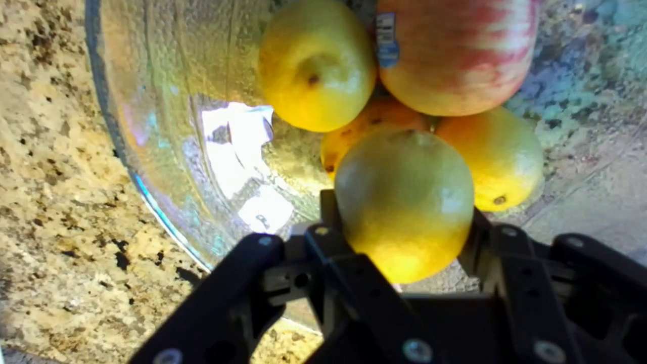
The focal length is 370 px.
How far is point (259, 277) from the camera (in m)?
0.103
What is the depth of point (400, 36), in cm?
16.0
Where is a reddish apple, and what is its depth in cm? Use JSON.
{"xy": [455, 60], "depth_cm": 15.2}
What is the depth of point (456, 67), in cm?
15.3
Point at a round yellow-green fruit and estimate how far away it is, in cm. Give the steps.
Position in the image: (405, 202)
Opposite edges: (390, 131), (425, 278)
Span in pixels = √((425 − 390)² + (278 − 131)²) = 151 px
True span ≈ 5.6 cm
Depth = focal length × true span ÷ span in pixels = 370 × 5.6 ÷ 151 = 13.7 cm
